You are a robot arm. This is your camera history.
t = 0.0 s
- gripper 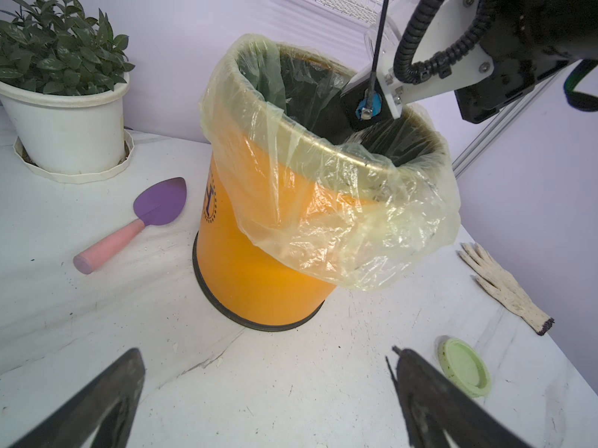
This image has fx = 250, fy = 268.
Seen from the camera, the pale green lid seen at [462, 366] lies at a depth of 441 millimetres.
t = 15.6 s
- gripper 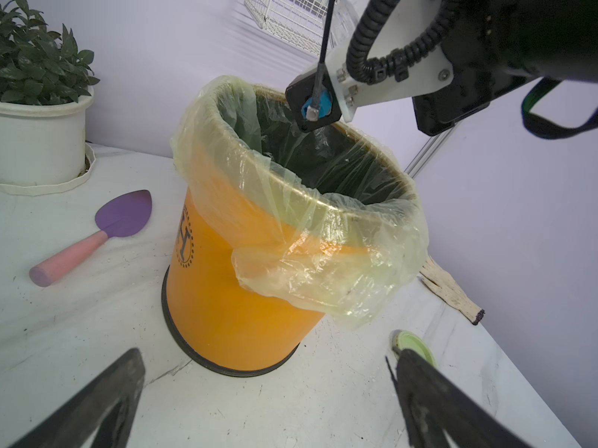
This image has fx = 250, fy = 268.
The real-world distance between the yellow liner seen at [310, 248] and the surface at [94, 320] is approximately 293 millimetres.
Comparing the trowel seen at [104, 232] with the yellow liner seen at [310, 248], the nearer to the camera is the yellow liner.
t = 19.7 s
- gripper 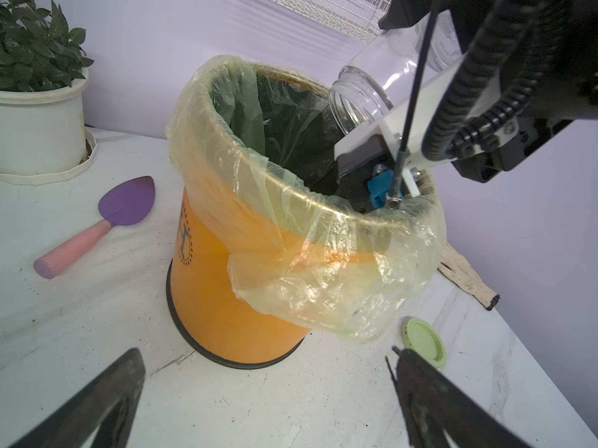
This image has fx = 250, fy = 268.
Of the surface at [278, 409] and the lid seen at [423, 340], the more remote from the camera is the lid seen at [423, 340].
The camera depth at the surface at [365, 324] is 148 millimetres.
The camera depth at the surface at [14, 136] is 286 millimetres.
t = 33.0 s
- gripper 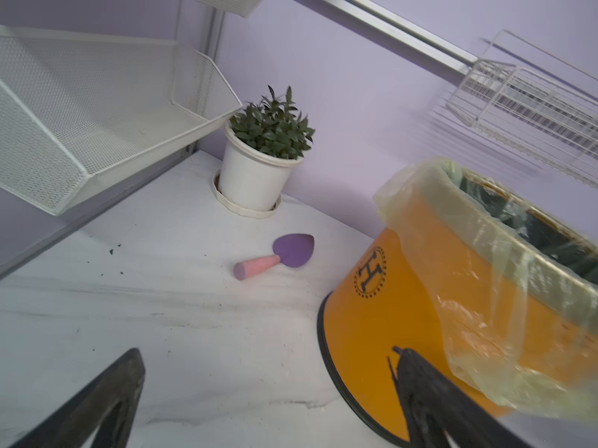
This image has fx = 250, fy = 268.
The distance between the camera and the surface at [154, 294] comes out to 320 millimetres.
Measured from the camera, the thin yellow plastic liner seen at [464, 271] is 204 millimetres away.
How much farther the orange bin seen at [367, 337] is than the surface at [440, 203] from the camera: 76 millimetres.
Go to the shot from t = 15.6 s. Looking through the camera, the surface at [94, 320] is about 281 millimetres away.
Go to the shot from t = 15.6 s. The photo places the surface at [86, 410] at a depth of 60 millimetres.
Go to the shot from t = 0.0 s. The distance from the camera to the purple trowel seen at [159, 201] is 397 millimetres.
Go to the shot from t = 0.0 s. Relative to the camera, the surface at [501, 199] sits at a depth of 741 millimetres.
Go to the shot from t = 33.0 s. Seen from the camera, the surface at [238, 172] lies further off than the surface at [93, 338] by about 207 millimetres.
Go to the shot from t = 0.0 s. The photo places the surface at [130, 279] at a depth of 314 millimetres.
